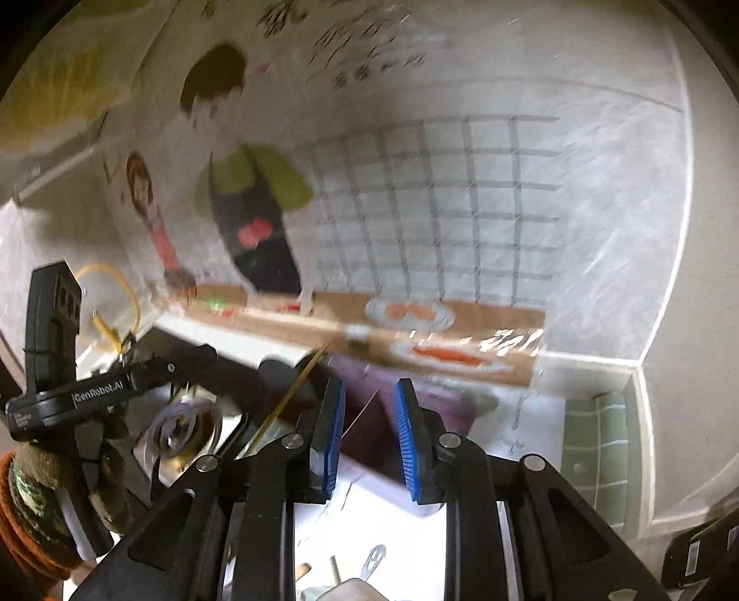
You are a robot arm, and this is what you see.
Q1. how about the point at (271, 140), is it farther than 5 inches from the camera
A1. Yes

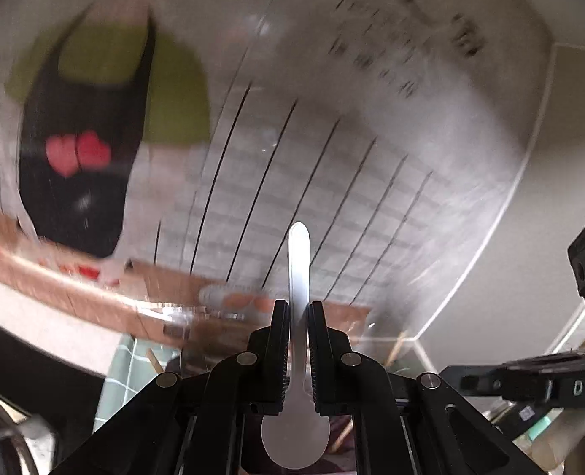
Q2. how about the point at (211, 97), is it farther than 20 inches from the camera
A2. No

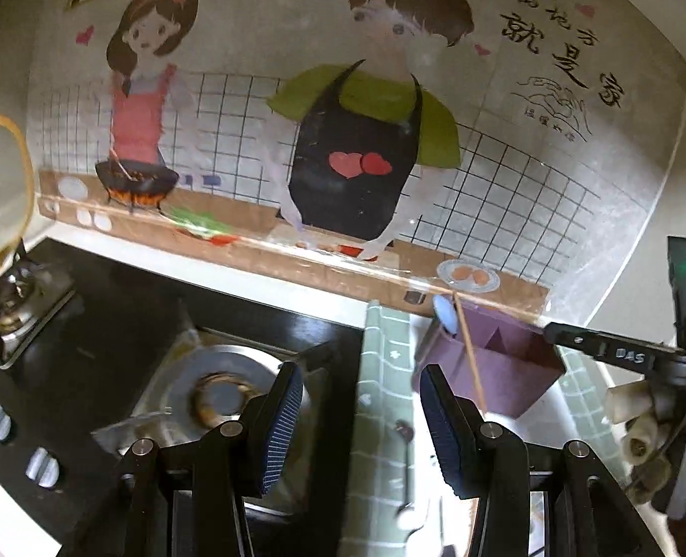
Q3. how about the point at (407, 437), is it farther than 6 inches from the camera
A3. Yes

